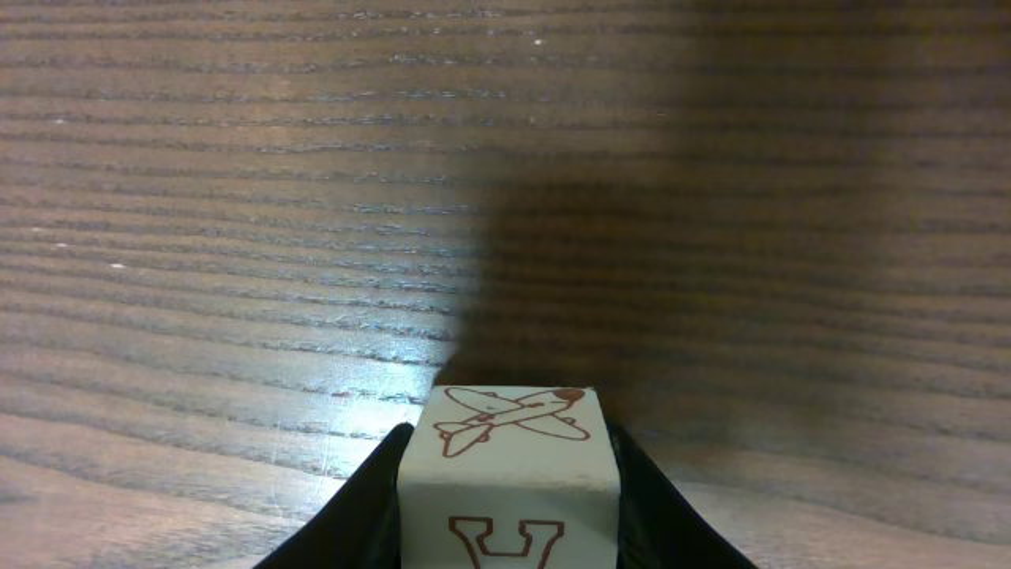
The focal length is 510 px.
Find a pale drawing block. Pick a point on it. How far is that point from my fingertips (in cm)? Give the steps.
Where the fingertips would meet: pixel (499, 470), depth ≈ 9.5 cm
Pale drawing block: pixel (507, 479), depth ≈ 7.0 cm
Ahead = object depth - fingertip depth = 7.0 - 9.5 = -2.5 cm
Right of the fingertips ≈ 0.1 cm
Down from the fingertips ≈ -0.8 cm
Distance = √(ahead² + right² + down²) = √((-2.5)² + 0.1² + (-0.8)²) = 2.6 cm
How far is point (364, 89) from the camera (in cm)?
9.8
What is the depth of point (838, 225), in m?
0.091
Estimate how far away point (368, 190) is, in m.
0.100
